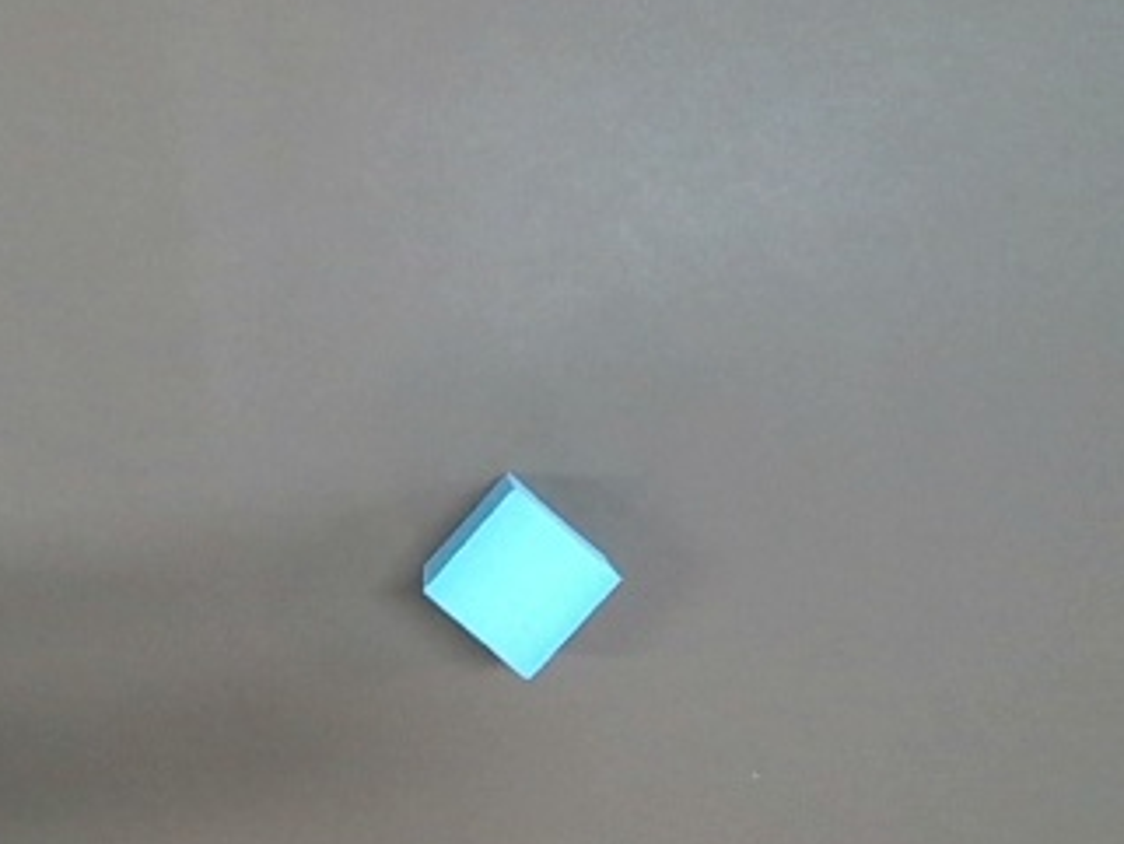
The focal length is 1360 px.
(1) Check whether the width of the light blue block at pixel 519,579 is under 3 centimetres.
Solution: no
